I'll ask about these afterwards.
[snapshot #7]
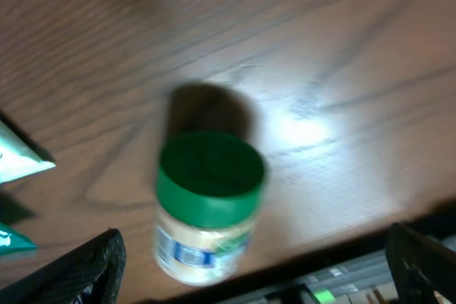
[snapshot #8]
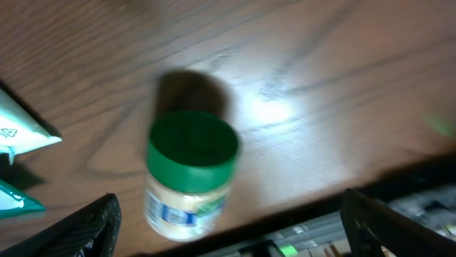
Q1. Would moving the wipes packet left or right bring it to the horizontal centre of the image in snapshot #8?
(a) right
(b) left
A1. a

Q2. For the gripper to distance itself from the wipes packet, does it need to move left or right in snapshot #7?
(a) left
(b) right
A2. b

